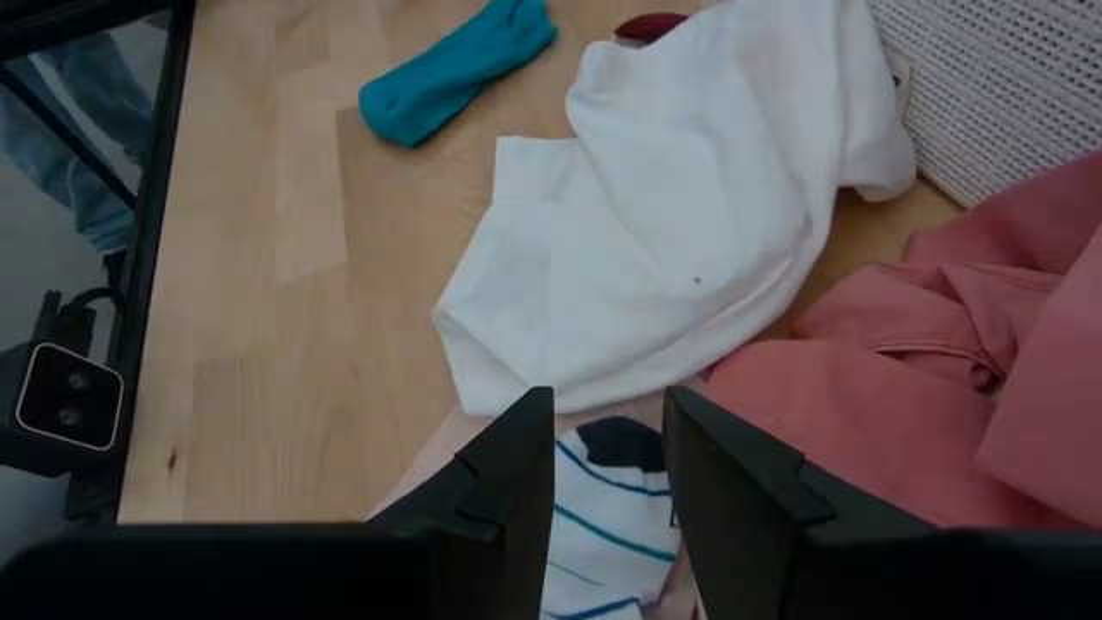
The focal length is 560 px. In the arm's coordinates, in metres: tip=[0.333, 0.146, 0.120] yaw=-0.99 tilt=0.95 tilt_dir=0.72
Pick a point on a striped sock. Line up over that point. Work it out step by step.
Striped sock: at (613, 531)
Spot straight below the gripper: (643, 523)
Error right in the picture ≈ -0.011 m
Error up in the picture ≈ -0.001 m
Picture right, in the arm's axes = (cos(yaw), sin(yaw)) = (cos(-0.99), sin(-0.99)) = (0.549, -0.836)
Picture up, in the arm's axes = (-sin(yaw), cos(yaw)) = (0.836, 0.549)
Move = error right × picture right + error up × picture up = -0.011 × (0.549, -0.836) + (-0.001) × (0.836, 0.549) = (-0.007, 0.009) m
Target = tip + move = (0.333, 0.146) + (-0.007, 0.009) = (0.326, 0.155) m
Length of the move = √((-0.007)² + 0.009²) = 0.011 m
Already lined up (within 0.02 m)? 0.011 < 0.02, so yes
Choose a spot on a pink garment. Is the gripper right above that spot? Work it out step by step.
Pink garment: at (951, 326)
Spot straight below the gripper: (643, 523)
Error right in the picture ≈ 0.116 m
Error up in the picture ≈ 0.060 m
Picture right, in the arm's axes = (cos(yaw), sin(yaw)) = (cos(-0.99), sin(-0.99)) = (0.549, -0.836)
Picture up, in the arm's axes = (-sin(yaw), cos(yaw)) = (0.836, 0.549)
Move = error right × picture right + error up × picture up = 0.116 × (0.549, -0.836) + 0.060 × (0.836, 0.549) = (0.114, -0.064) m
Target = tip + move = (0.333, 0.146) + (0.114, -0.064) = (0.447, 0.082) m
Length of the move = √(0.114² + (-0.064)²) = 0.131 m
Lined up (within 0.02 m)? 0.131 ≥ 0.02, so no
